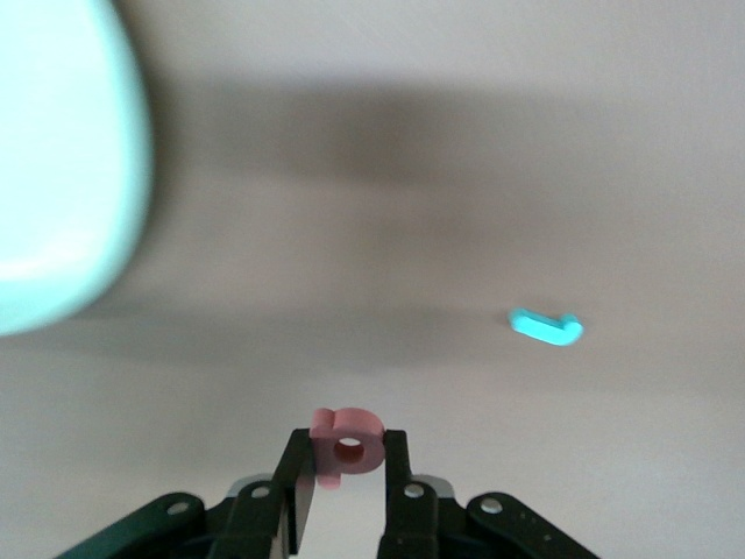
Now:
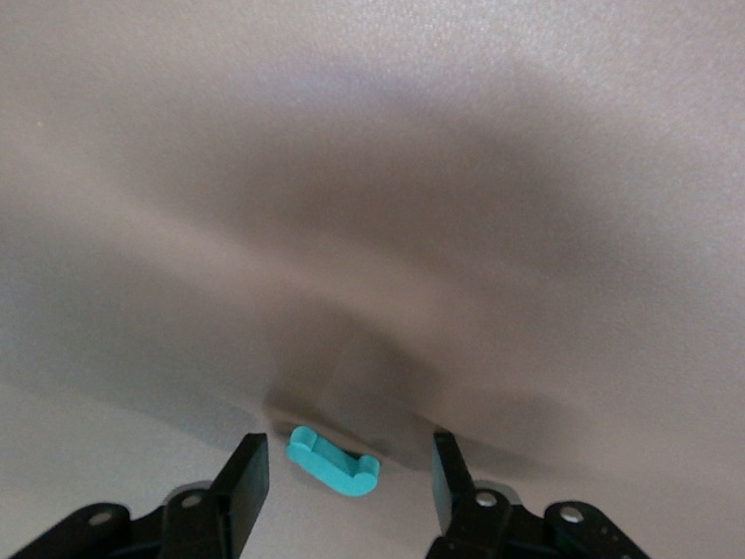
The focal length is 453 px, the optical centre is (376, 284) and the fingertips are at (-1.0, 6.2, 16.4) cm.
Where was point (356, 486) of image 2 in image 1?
[568, 333]
